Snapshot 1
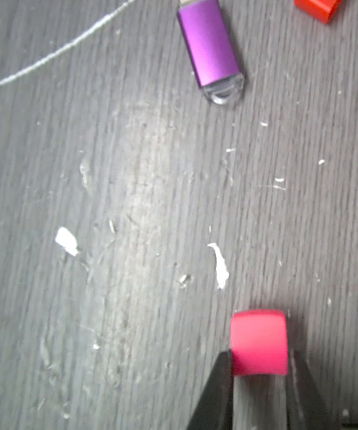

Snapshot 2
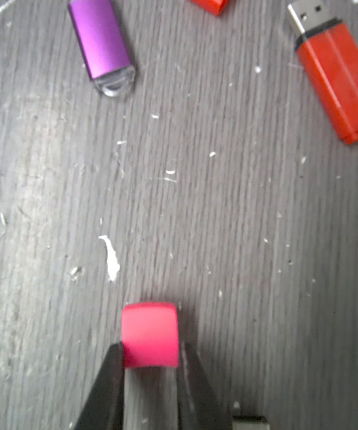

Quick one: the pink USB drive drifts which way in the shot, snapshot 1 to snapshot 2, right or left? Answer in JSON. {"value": "left"}
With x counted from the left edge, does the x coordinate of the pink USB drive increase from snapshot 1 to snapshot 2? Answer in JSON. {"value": "no"}
